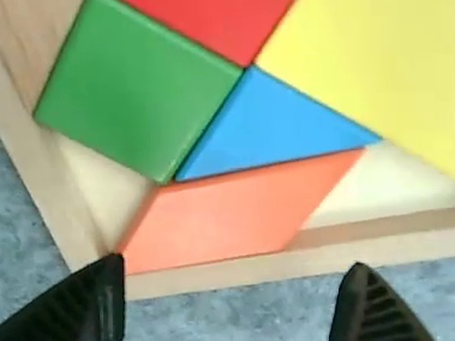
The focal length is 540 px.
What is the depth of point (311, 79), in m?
0.116
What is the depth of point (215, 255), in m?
0.145
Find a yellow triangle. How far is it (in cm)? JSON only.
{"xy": [412, 27], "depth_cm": 10.8}
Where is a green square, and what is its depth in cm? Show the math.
Position in the image: (133, 97)
Opposite edges: (60, 51), (203, 131)
Size in pixels = √((203 - 60)² + (131 - 51)²) = 164 px
True size ≈ 3.6 cm
Depth = focal length × true size / size in pixels = 540 × 3.6 / 164 = 11.9 cm
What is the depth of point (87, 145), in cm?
13.0
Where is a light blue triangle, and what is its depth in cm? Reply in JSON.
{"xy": [273, 127], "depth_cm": 12.2}
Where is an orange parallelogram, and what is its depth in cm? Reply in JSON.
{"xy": [225, 219], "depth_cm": 13.7}
